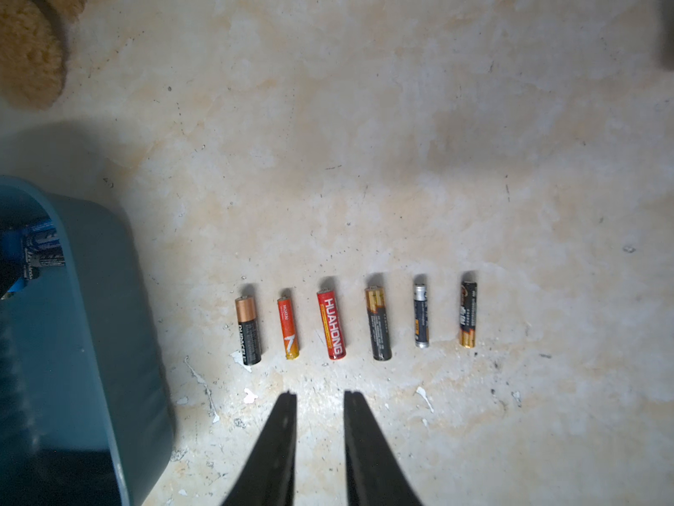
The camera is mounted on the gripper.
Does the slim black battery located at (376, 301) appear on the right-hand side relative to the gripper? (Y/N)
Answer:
Y
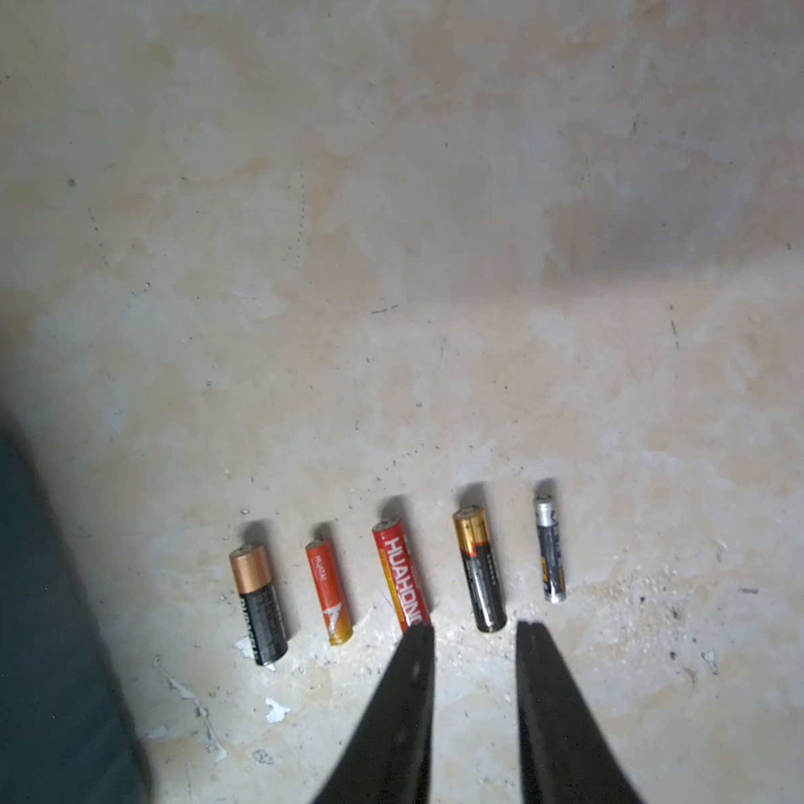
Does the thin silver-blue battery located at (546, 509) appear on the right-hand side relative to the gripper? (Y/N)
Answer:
Y
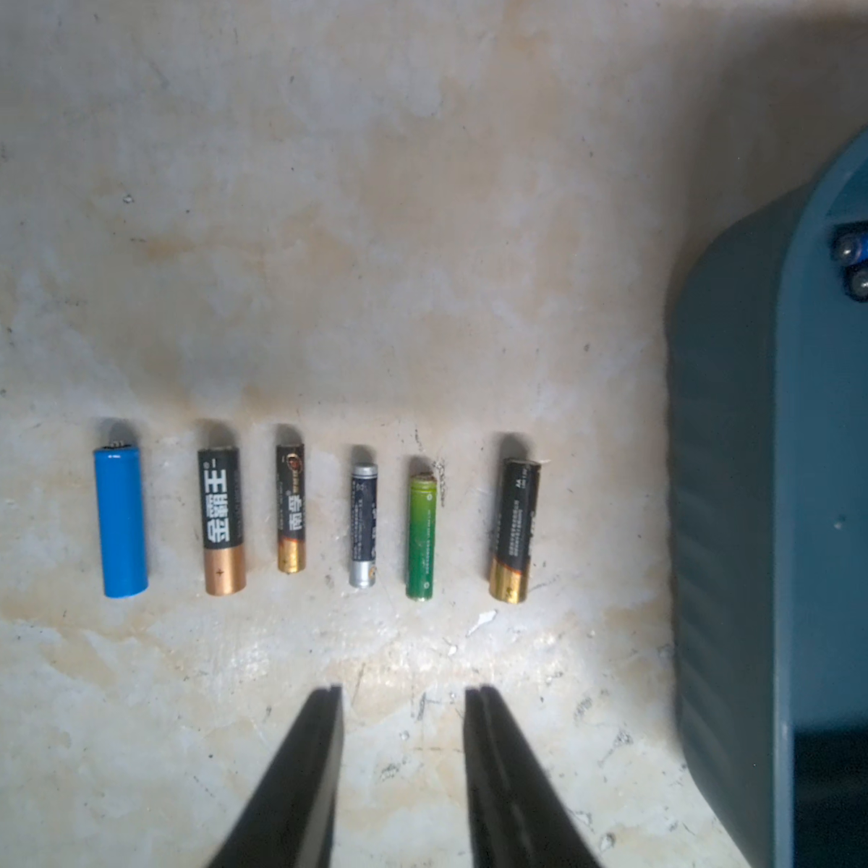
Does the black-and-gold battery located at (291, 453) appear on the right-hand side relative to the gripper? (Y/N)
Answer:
N
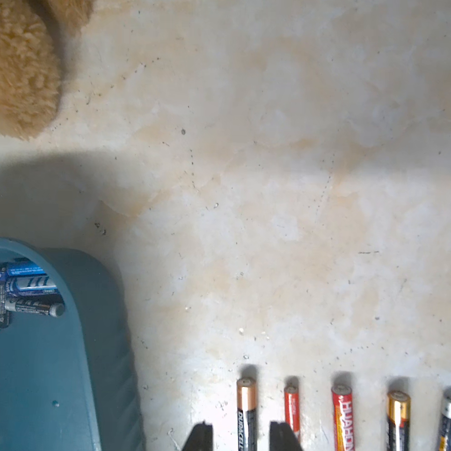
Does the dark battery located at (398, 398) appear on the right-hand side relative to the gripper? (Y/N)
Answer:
Y
